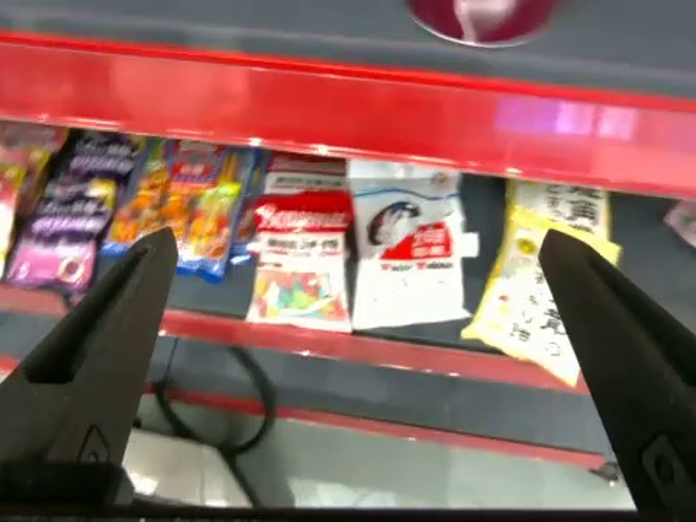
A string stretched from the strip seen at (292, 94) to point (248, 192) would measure 447 mm.
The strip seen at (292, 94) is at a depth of 196 mm.
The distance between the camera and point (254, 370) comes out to 943 mm.
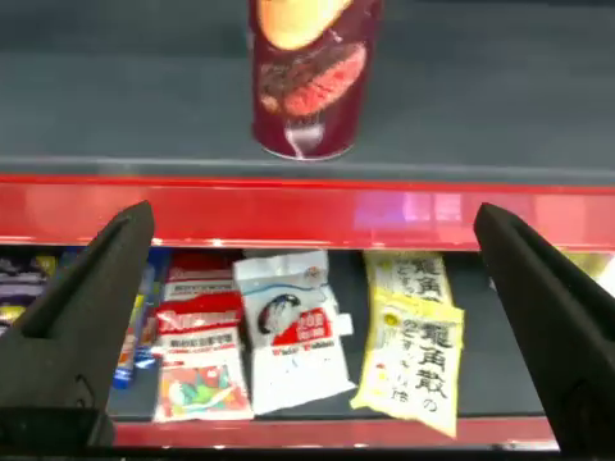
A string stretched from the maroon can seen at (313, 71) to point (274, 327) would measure 454 mm.
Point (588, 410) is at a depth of 80 mm.
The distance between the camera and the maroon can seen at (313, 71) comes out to 195 mm.
